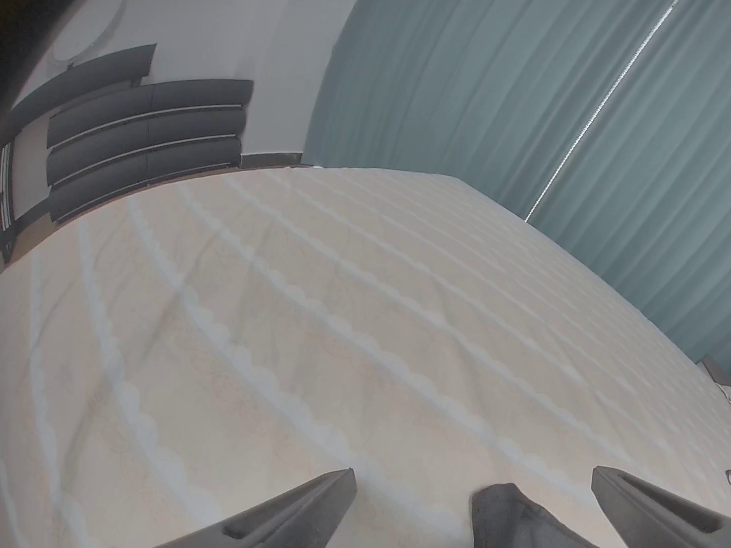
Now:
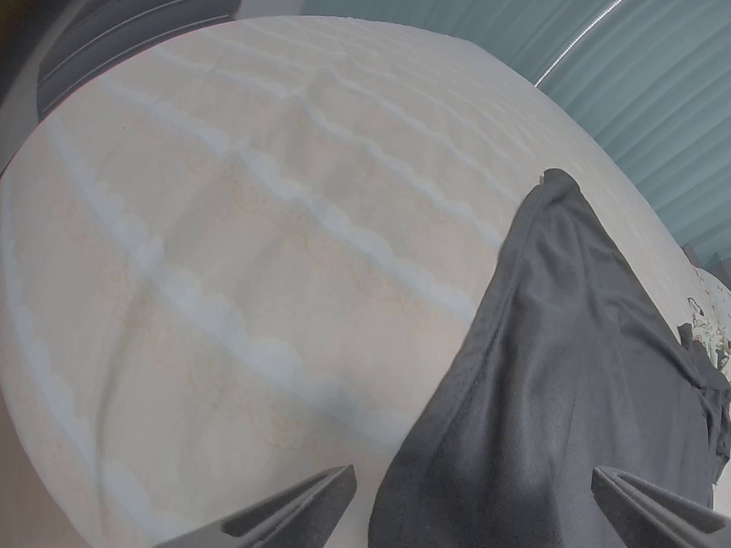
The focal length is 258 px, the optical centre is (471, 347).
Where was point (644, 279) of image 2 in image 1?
out of view
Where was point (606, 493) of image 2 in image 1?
on the gripper
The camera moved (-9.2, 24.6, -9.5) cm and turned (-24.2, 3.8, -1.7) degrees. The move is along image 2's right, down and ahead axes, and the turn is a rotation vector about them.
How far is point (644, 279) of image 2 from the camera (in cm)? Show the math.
Same point in image 1: out of view, so can't triangulate
Estimated depth ≈ 37.7 cm
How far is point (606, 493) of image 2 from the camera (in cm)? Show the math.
Same point in image 1: it moves with the camera, so can't triangulate
Estimated depth ≈ 7.6 cm
